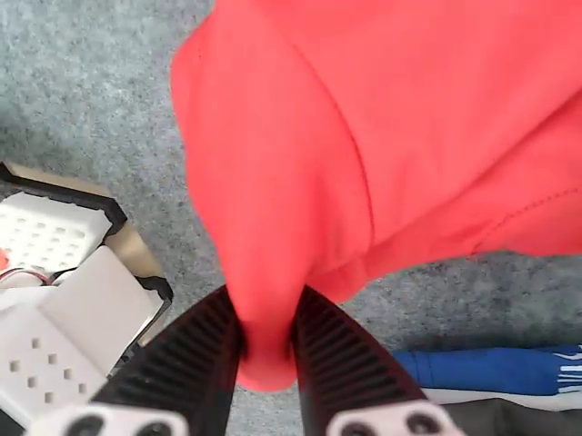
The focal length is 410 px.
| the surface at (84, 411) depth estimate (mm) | 71 |
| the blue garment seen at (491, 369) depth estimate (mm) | 190 |
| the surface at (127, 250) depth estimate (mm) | 231 |
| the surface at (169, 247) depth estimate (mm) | 221 |
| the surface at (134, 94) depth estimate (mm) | 180 |
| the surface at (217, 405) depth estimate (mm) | 87 |
